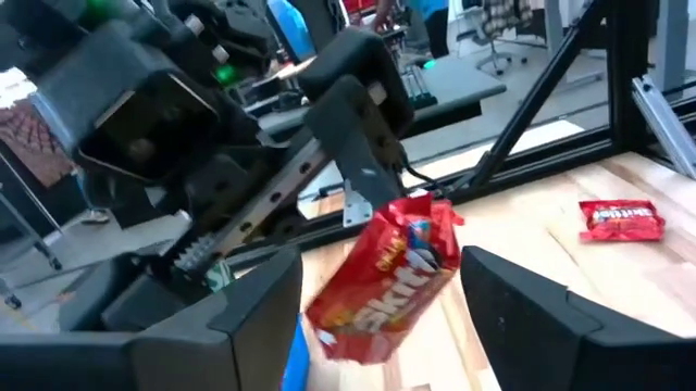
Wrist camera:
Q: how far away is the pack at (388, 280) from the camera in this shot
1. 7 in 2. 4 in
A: 2
